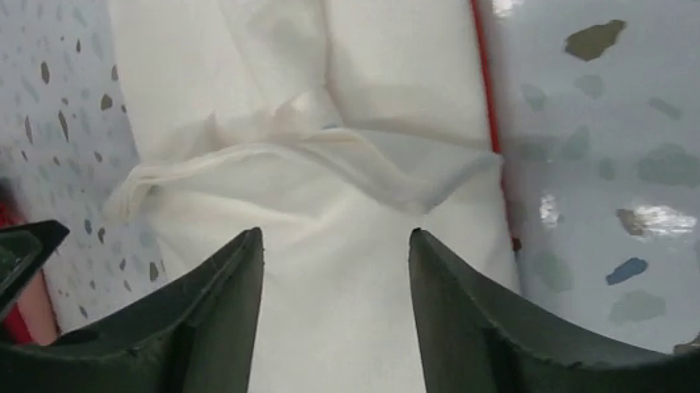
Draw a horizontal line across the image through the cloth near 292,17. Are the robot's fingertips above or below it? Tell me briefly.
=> In the image, the robot's fingertips are below the cloth near 292,17.
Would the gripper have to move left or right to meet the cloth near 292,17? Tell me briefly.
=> Relative to the gripper, the cloth near 292,17 is on the left.
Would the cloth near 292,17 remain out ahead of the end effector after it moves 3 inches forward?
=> Yes
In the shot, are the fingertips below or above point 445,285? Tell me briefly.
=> In the shot, the fingertips are above point 445,285.
